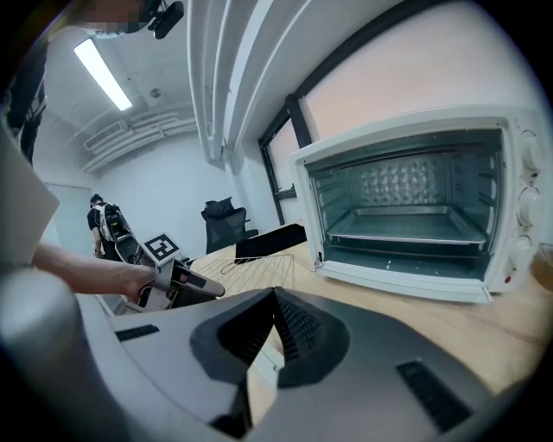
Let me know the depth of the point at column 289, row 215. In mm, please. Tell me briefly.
I'd say 1782 millimetres.
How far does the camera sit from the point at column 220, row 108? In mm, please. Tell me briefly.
1021 millimetres, roughly.
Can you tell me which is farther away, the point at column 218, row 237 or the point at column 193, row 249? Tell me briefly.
The point at column 193, row 249 lies farther out.
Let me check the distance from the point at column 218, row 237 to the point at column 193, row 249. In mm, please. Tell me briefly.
Looks like 1644 millimetres.
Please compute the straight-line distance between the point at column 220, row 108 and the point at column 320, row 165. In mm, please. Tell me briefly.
Estimated: 1487 millimetres.
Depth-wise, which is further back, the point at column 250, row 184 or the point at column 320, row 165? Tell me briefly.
The point at column 250, row 184 is farther.
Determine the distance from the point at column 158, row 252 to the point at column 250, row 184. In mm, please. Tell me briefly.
approx 1800 millimetres
